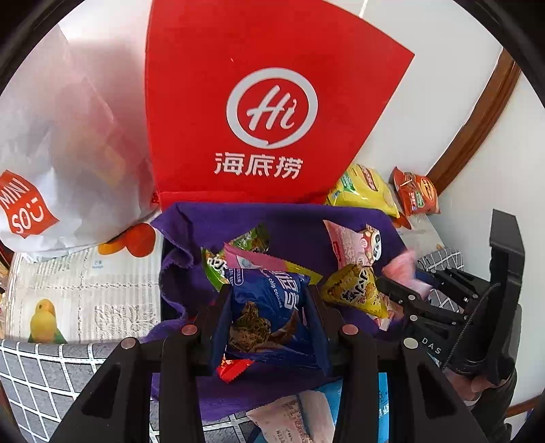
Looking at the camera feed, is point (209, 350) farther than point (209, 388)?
No

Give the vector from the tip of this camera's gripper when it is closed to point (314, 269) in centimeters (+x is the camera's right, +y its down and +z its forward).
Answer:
(5.8, 0.6, 12.6)

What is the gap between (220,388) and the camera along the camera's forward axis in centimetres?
13.9

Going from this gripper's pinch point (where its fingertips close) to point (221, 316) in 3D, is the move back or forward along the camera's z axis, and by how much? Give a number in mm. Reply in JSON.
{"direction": "back", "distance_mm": 46}

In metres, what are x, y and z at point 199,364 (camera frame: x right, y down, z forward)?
(-0.024, 0.045, 0.061)

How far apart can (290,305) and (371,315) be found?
18.2 centimetres

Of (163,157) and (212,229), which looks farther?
(212,229)

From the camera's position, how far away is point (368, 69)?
129 millimetres

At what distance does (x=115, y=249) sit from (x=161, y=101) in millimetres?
178

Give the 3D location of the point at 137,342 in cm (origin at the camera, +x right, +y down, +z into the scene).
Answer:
(-5.2, 4.2, 6.3)

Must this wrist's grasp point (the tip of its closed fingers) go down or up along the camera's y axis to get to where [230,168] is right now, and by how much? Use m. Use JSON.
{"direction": "up", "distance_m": 0.106}

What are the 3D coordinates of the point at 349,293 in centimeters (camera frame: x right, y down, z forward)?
(8.4, 5.9, 20.1)

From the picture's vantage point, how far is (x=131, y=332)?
162mm

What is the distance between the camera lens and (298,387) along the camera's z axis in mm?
142

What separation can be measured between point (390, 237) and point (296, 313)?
27.2cm

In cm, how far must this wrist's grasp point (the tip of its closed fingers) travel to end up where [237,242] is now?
7.4

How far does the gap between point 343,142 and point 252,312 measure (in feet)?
0.65

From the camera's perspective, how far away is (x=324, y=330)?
2.96 inches

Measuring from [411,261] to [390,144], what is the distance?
31.2cm

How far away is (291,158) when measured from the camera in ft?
0.70

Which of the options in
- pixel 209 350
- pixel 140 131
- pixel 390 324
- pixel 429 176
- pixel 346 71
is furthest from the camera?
pixel 429 176

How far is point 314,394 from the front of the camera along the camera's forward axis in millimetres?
140

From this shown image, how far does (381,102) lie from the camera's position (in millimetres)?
159

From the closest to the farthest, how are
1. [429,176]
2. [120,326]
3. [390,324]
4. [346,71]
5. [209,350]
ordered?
1. [209,350]
2. [346,71]
3. [120,326]
4. [390,324]
5. [429,176]

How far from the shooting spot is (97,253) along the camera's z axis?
7.63 inches

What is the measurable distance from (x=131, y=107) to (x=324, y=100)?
0.21 metres

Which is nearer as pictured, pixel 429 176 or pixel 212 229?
pixel 212 229
